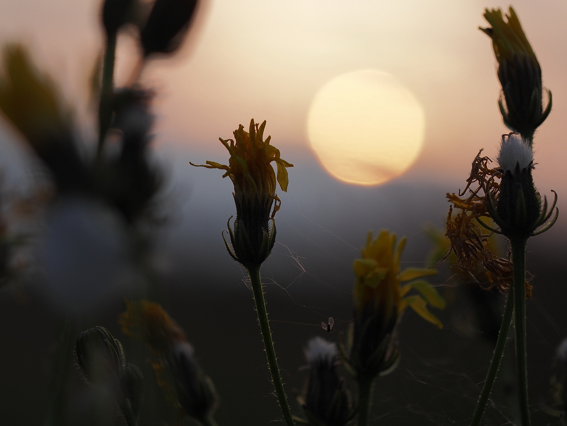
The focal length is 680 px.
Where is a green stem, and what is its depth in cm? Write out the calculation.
Location: (106, 91)
Endpoints: (99, 157), (112, 34)
Size in pixels = sqrt((112 - 99)^2 + (157 - 34)^2) = 124 px
Physical size ≈ 2.0 cm
Depth = focal length * physical size / size in pixels = 680 * 2.0 / 124 = 11.0 cm
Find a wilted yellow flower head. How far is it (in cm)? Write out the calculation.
Location: (252, 192)
Endpoints: (252, 119), (254, 266)
Size in pixels = sqrt((254 - 252)^2 + (266 - 119)^2) = 147 px
Physical size ≈ 2.1 cm
Depth = focal length * physical size / size in pixels = 680 * 2.1 / 147 = 9.7 cm
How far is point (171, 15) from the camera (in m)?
0.135
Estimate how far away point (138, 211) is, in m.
0.150
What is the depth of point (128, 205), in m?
0.149
